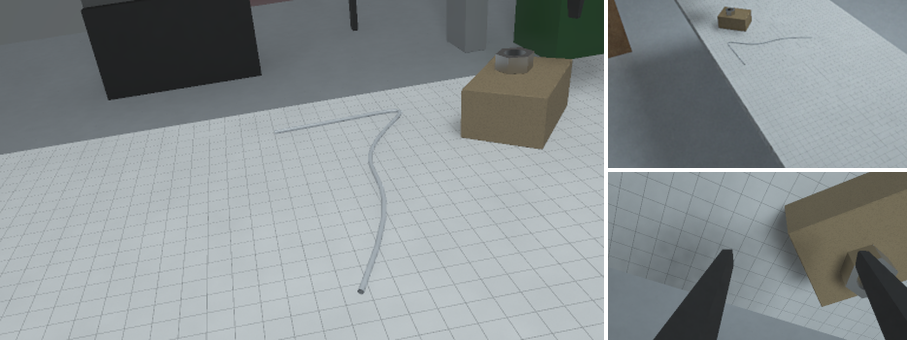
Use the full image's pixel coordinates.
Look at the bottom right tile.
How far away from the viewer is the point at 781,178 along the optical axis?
7.69 inches

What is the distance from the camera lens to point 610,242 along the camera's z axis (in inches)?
9.46

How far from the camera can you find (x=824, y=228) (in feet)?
0.531

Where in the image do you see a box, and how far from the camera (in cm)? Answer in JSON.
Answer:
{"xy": [877, 217], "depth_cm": 15.4}

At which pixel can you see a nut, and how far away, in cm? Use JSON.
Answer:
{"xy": [852, 273], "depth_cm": 16.1}

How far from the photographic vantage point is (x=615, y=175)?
0.203 m

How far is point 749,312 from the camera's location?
131.6cm

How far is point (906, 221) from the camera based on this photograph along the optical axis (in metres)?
0.155

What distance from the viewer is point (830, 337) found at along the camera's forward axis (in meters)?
1.410

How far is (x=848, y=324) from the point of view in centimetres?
29.2
